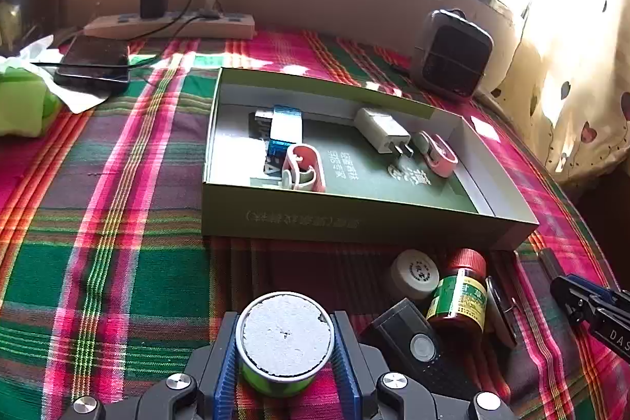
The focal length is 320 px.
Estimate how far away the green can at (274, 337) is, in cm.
10.9
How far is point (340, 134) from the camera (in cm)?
25.1
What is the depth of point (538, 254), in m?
0.22
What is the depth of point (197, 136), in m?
0.22
